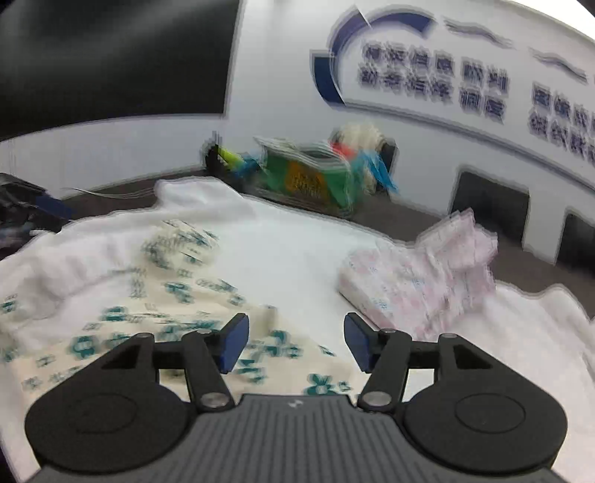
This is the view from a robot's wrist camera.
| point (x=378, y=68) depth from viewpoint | 2119 millimetres |
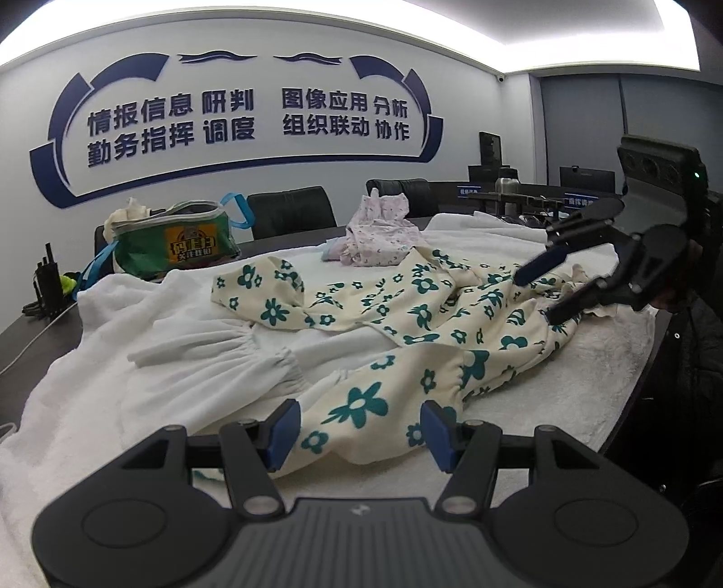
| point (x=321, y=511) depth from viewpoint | 56 millimetres |
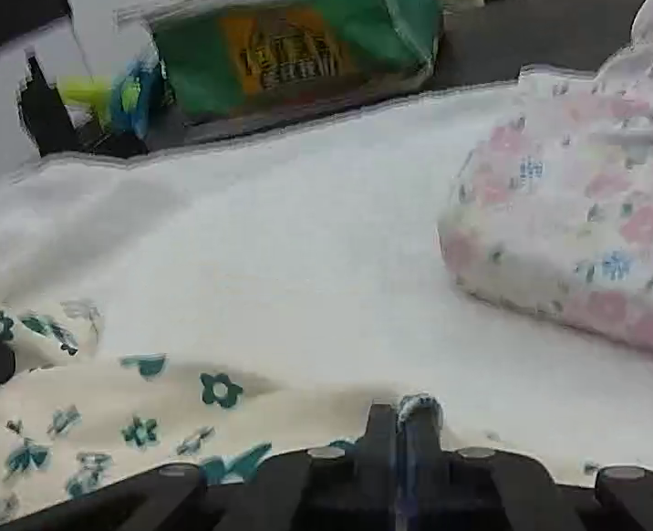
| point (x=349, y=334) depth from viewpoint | 292 millimetres |
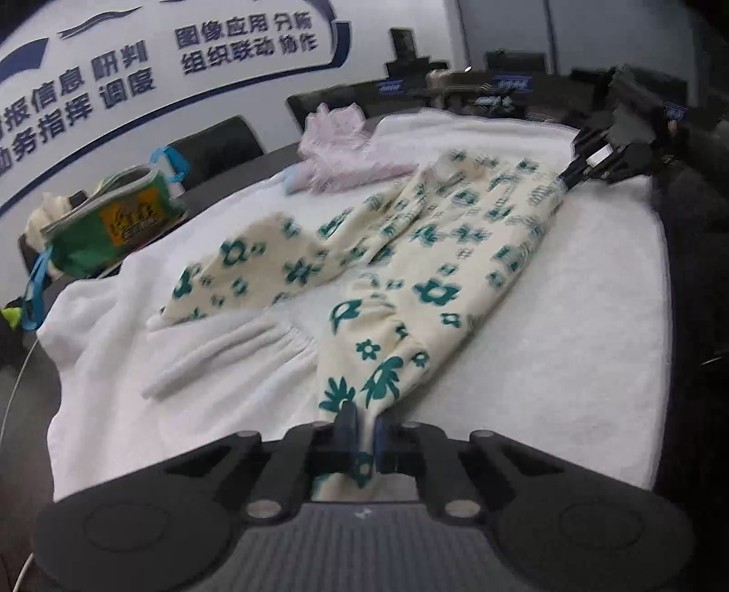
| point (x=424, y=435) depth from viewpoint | 99 millimetres |
